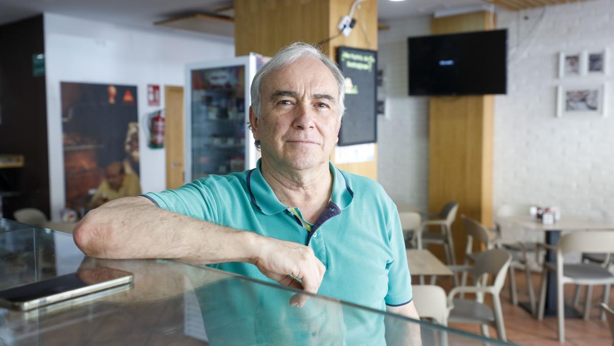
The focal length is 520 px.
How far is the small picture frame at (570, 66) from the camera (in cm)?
569.9
